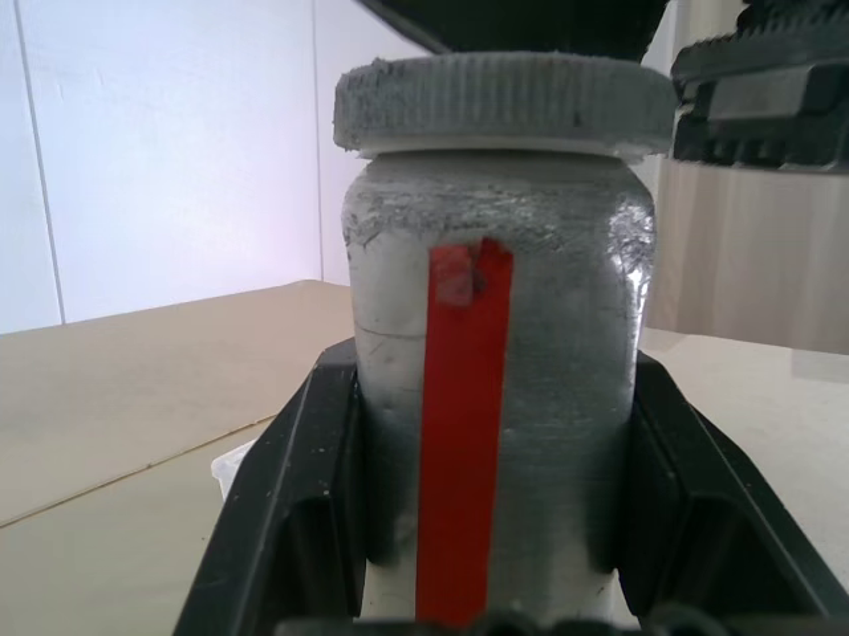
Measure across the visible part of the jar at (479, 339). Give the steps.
Physical span ~ 3.6 cm
Opposite edges: (356, 339), (636, 339)
Apparent span = 636 - 356 = 280 px
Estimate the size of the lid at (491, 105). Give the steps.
Physical span ~ 4.3 cm
Opposite edges: (334, 105), (675, 105)
Apparent span = 675 - 334 = 341 px
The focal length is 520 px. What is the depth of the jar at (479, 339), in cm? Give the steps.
Distance from the camera = focal length * physical span / apparent span = 520 * 3.6 / 280 = 6.7 cm
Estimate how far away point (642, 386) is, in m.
0.07
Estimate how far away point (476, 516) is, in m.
0.07
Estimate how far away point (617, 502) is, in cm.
7.1
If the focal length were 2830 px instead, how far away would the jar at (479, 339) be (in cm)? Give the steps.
Distance from the camera = focal length * physical span / apparent span = 2830 * 3.6 / 280 = 36.4 cm
